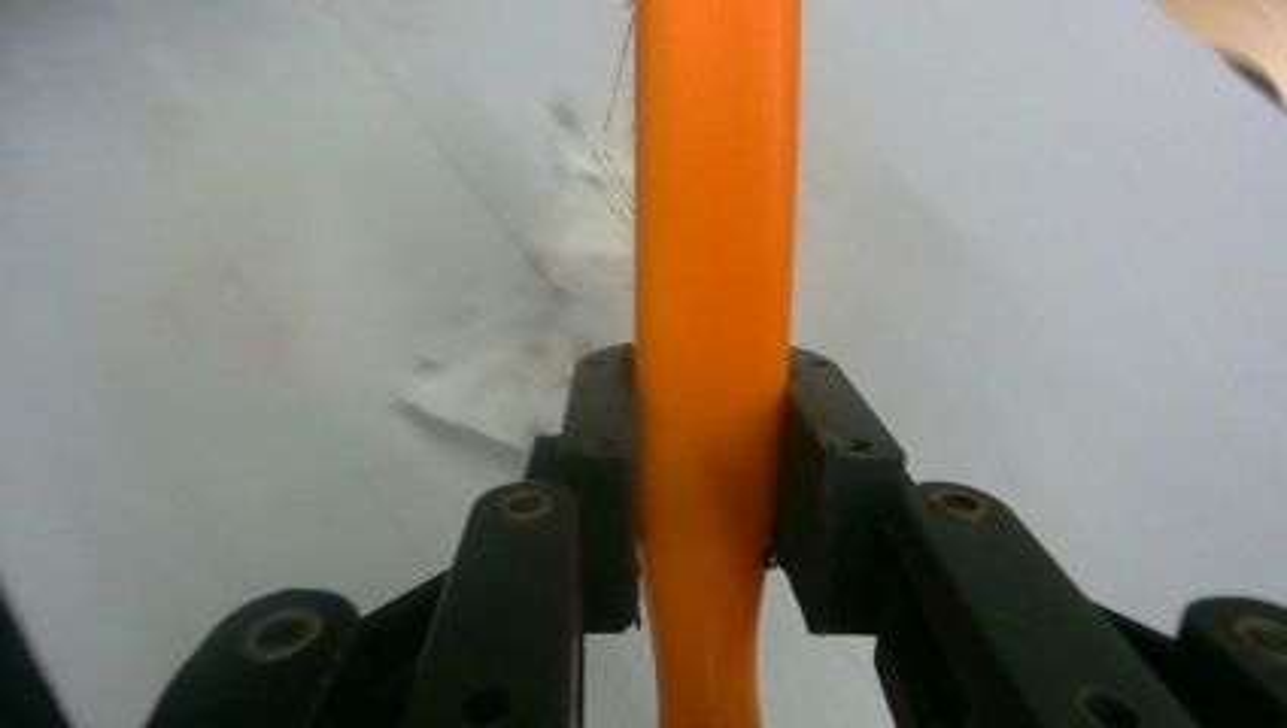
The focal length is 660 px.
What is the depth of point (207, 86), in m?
0.260
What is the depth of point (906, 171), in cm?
26.2
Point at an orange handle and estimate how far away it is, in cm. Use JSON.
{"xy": [717, 62], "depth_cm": 8.2}
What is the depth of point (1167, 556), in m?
0.225
